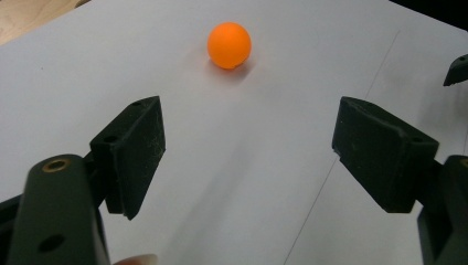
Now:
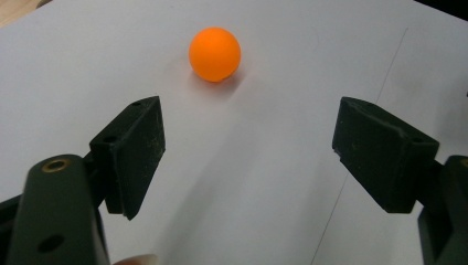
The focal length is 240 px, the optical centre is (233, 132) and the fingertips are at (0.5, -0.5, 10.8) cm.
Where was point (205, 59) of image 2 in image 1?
[221, 49]
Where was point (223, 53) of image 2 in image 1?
[236, 44]
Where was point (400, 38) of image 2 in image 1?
[391, 38]
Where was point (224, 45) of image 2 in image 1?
[237, 38]
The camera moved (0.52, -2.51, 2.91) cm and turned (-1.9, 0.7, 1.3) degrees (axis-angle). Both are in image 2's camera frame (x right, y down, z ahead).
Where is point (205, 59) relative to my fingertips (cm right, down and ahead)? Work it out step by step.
Match in image 1: (221, 49)
Lens distortion: small
With the camera's turn undone = (221, 49) rotated by (1.9, -0.7, -1.3) degrees = (216, 40)
Disparity in y = 40 - 59 = -19 px
Pixels from centre = 40 - 132 = -92 px
Depth = (focal length · move down - pixels from centre · move ahead) / disparity = (240 · (-2.51) - (-92) · 2.91) / (-19) = (-602.4 - (-267.72)) / (-19) = -334.68 / (-19) = 17.6 cm
Right of the camera = (x - centre x) · depth / focal length = (205 - 233) · 17.6 / 240 = -2.1 cm
Down from the camera = (y - centre y) · depth / focal length = (59 - 132) · 17.6 / 240 = -5.4 cm
From the fingertips = (right, down, depth) - fingertips = (-2.1, -5.4, 17.6) - (0.5, -0.5, 10.8) = (-2.6, -4.9, 6.8) cm
Between the fingers? no
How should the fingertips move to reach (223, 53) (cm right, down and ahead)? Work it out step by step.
Match in image 1: (236, 44)
Lens distortion: small
With the camera's turn undone = (236, 44) rotated by (1.9, -0.7, -1.3) degrees = (231, 35)
Disparity in y = 35 - 53 = -18 px
Pixels from centre = 35 - 132 = -97 px
Depth = (focal length · move down - pixels from centre · move ahead) / disparity = (240 · (-2.51) - (-97) · 2.91) / (-18) = (-602.4 - (-282.27)) / (-18) = -320.13 / (-18) = 17.8 cm
Right of the camera = (x - centre x) · depth / focal length = (223 - 233) · 17.8 / 240 = -0.7 cm
Down from the camera = (y - centre y) · depth / focal length = (53 - 132) · 17.8 / 240 = -5.9 cm
From the fingertips = (right, down, depth) - fingertips = (-0.7, -5.9, 17.8) - (0.5, -0.5, 10.8) = (-1.2, -5.4, 7.0) cm
Between the fingers? no
